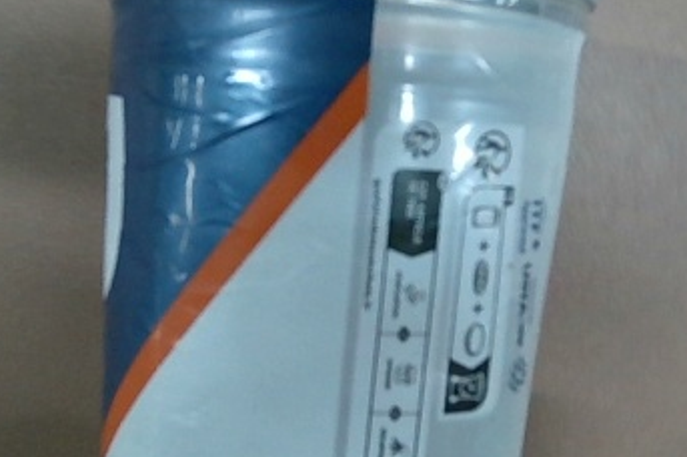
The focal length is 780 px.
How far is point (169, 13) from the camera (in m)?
0.091
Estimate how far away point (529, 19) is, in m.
0.095
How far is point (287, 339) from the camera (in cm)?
9.2
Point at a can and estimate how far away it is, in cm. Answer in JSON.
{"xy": [341, 105], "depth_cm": 8.8}
